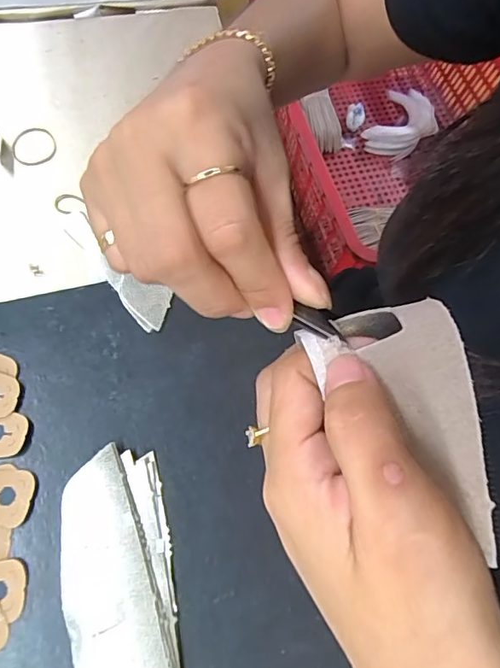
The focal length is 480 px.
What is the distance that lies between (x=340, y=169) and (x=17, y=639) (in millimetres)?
838

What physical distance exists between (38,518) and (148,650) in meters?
0.10

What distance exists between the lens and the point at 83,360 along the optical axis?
369mm

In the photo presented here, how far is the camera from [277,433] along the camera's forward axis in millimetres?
168

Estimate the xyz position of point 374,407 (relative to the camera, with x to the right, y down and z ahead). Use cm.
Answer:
(3.6, 2.0, 15.2)

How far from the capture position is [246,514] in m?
0.36

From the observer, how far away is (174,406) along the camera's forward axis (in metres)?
0.37

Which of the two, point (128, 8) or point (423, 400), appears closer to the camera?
point (423, 400)

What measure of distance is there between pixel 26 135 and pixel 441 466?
18.19 inches

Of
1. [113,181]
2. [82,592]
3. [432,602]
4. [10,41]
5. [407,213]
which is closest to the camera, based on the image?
[432,602]

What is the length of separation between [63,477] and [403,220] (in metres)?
0.28

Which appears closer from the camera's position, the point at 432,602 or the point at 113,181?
the point at 432,602

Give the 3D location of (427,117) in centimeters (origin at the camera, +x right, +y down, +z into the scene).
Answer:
(34.4, -42.6, 91.5)

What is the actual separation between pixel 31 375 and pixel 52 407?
0.03 metres

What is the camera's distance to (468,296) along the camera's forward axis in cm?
22.2

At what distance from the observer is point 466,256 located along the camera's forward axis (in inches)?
8.69

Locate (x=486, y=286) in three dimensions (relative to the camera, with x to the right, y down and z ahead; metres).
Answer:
(0.102, -0.022, 0.217)

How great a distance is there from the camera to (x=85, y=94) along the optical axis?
47.1 cm

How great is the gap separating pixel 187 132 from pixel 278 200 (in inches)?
1.85

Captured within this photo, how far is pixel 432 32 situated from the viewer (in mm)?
265

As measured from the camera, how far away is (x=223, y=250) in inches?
5.88

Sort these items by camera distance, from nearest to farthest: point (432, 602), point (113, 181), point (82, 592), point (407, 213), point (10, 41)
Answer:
point (432, 602), point (113, 181), point (407, 213), point (82, 592), point (10, 41)
